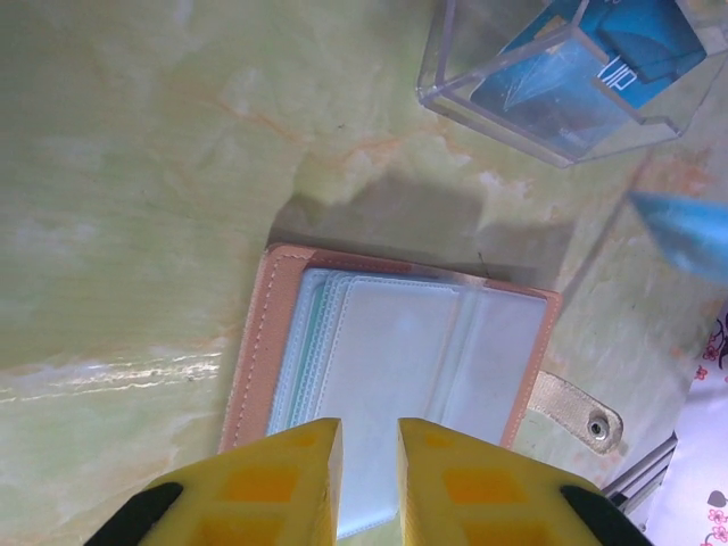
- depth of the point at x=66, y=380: 4 inches
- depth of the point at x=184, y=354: 5 inches
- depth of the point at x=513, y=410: 9 inches
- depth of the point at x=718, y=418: 24 inches
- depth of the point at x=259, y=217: 5 inches
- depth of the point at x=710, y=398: 24 inches
